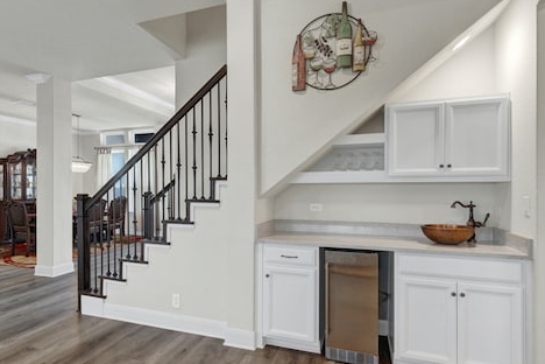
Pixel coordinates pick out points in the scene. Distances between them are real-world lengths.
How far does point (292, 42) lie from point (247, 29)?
381 millimetres

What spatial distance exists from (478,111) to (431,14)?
0.75m

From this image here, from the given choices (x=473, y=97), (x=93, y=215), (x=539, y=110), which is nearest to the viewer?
(x=539, y=110)

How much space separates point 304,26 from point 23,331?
3.54 meters

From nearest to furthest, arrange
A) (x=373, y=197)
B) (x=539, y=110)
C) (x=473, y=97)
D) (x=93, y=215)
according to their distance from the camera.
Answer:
(x=539, y=110) < (x=473, y=97) < (x=373, y=197) < (x=93, y=215)

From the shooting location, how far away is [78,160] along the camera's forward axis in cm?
695

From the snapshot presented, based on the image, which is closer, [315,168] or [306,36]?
[306,36]

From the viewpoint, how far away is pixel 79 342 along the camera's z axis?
280 centimetres

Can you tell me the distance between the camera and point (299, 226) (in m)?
3.20

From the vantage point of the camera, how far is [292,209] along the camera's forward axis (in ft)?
10.6

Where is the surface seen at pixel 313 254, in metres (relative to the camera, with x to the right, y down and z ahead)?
(0.30, 0.55, 2.68)

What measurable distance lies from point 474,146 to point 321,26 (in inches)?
55.5

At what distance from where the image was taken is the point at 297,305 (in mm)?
2695

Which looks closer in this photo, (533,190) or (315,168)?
(533,190)

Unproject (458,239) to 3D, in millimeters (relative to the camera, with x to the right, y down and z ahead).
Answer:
(1283, 401, 2531)

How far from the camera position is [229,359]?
2598mm

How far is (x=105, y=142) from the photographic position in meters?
9.25

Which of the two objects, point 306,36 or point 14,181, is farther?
point 14,181

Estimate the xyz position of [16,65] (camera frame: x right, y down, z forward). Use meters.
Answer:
(-3.38, -1.53, 4.37)

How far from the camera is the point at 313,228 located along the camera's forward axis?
124 inches

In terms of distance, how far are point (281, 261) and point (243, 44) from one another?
1.76 m

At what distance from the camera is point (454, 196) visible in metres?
2.88

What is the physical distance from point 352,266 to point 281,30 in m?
1.90
